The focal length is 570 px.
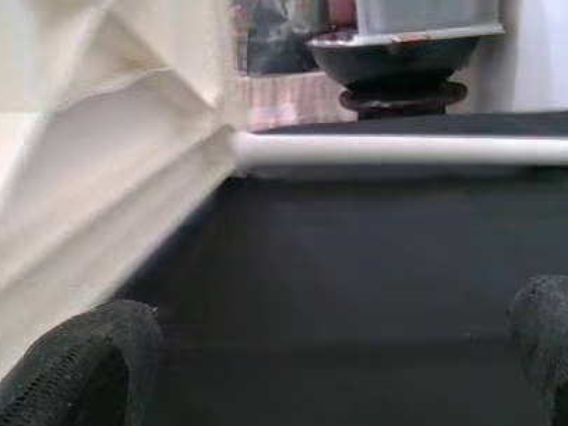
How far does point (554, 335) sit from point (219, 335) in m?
0.278

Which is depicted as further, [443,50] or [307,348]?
[443,50]

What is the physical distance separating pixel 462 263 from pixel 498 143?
0.688 ft

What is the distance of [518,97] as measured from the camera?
101.9 centimetres

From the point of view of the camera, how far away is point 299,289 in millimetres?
395

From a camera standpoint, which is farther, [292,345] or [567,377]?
[292,345]

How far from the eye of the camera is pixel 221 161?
57.2 cm

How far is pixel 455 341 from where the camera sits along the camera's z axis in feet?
1.054

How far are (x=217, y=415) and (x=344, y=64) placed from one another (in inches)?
38.31

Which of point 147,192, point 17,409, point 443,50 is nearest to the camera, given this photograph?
point 17,409

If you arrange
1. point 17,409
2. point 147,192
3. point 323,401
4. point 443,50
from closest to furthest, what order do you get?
point 17,409 < point 323,401 < point 147,192 < point 443,50

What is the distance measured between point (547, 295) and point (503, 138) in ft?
1.742

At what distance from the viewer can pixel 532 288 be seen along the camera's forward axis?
0.095m

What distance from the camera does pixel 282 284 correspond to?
405 millimetres

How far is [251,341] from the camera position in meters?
0.337

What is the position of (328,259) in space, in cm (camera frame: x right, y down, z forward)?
(3.5, 3.6, 43.8)

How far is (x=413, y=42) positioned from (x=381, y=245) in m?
0.700

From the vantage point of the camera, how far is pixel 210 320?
0.360 metres

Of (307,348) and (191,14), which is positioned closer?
(307,348)

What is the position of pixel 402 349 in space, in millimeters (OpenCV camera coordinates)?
(68, 78, 318)

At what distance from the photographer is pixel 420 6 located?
107.4 cm

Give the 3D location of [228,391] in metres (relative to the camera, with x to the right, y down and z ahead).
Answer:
(-0.029, 0.093, 0.292)

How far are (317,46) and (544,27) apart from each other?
0.438 m
